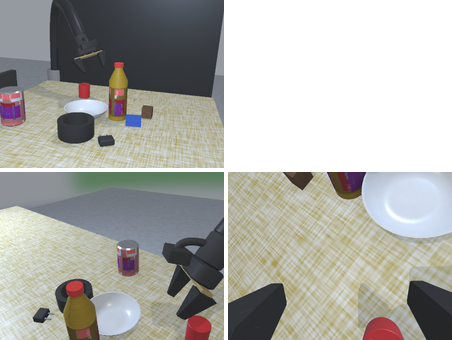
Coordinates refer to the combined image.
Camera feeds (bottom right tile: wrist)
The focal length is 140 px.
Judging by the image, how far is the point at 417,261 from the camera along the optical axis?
0.194 metres

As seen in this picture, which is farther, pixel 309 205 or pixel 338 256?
pixel 309 205

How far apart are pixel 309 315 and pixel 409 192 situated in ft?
0.805

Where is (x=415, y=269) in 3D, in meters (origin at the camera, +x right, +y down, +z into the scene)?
(0.105, 0.019, 0.193)

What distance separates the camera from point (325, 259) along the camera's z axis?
0.232 meters

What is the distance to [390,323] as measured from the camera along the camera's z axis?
0.547 ft

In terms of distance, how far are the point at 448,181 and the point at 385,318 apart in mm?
211

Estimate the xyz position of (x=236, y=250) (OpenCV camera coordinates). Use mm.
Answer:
(-215, -11, 289)

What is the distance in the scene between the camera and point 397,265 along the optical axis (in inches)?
7.88

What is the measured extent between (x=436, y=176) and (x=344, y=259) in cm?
18.5

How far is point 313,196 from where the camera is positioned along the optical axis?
26.5 cm

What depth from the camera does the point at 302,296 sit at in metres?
0.229

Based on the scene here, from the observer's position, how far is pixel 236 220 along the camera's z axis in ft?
1.009

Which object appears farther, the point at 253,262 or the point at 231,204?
the point at 231,204

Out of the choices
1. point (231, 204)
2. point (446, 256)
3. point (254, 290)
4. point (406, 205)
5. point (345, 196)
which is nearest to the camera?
point (446, 256)

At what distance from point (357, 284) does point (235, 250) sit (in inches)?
10.34

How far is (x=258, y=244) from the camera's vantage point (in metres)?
0.277
